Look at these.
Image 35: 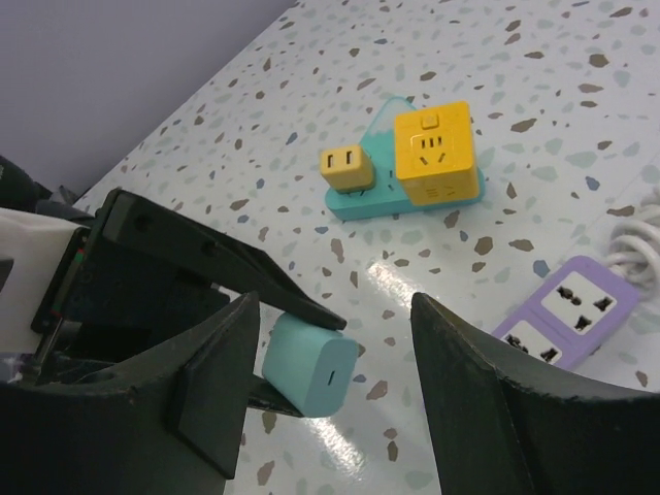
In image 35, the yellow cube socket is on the right.
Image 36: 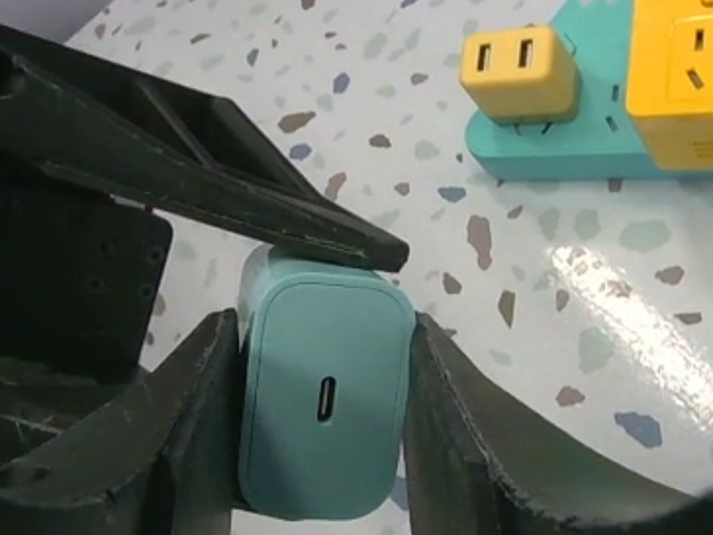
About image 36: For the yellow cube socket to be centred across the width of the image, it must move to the left.
